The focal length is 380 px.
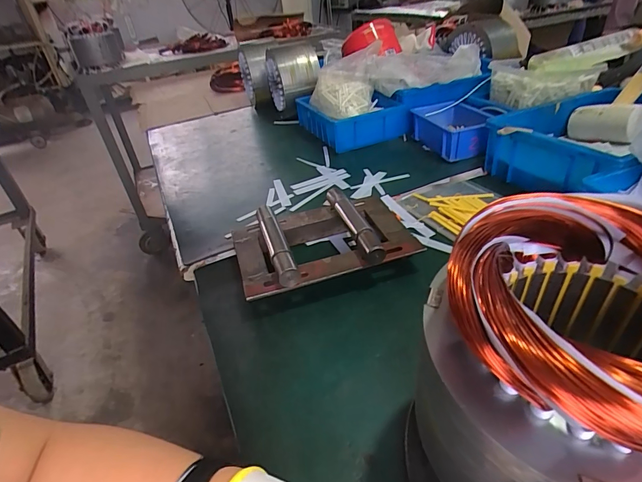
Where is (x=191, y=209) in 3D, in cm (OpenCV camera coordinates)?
(-20.4, -5.0, 59.9)

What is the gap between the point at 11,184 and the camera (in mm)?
2090

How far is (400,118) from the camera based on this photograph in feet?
2.279

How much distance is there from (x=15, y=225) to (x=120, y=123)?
887 mm

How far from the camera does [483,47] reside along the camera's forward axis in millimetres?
891

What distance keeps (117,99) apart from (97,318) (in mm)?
1520

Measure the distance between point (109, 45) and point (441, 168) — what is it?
4.870 ft

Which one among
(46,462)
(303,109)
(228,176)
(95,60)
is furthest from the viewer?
(95,60)

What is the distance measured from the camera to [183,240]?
50.8 cm

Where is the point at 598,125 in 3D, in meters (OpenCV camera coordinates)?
(0.412, -0.172, 0.562)

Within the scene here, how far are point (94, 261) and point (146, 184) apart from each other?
1.667 ft

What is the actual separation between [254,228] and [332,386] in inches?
9.03

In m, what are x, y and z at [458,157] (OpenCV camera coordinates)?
(0.225, -0.136, 0.621)

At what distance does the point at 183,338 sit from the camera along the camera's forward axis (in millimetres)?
1435

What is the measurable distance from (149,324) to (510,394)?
156.4cm

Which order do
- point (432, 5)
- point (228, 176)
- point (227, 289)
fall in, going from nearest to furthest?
point (227, 289) → point (228, 176) → point (432, 5)

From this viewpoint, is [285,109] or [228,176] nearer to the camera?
[228,176]

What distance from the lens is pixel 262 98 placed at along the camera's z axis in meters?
0.979

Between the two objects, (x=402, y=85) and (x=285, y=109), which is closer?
(x=402, y=85)

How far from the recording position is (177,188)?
0.656 meters

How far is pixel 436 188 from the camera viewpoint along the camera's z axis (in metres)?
0.561

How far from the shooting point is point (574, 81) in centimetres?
62.0

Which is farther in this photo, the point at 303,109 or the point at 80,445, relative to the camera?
the point at 303,109
